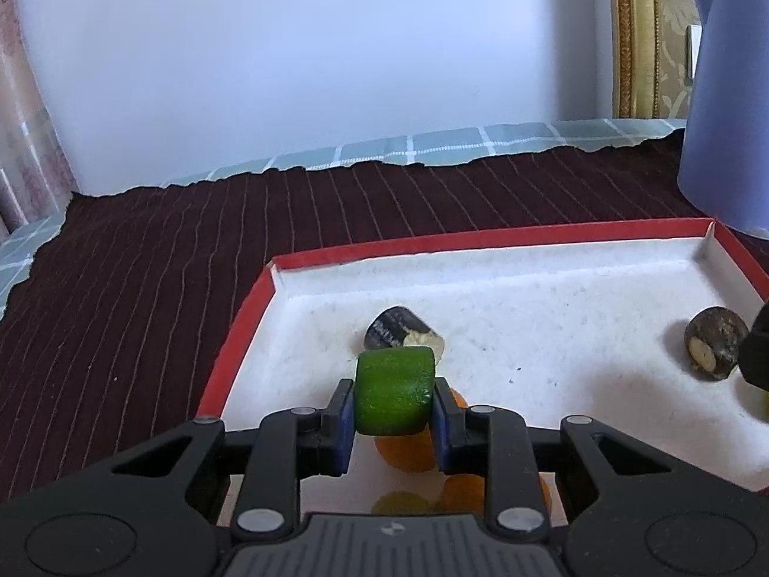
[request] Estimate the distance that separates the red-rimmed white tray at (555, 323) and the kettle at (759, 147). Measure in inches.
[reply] 9.4 inches
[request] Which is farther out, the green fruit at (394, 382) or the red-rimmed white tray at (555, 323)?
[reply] The red-rimmed white tray
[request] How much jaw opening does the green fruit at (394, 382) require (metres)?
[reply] 0.025 metres
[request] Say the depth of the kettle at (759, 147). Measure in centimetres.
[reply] 25.2 centimetres
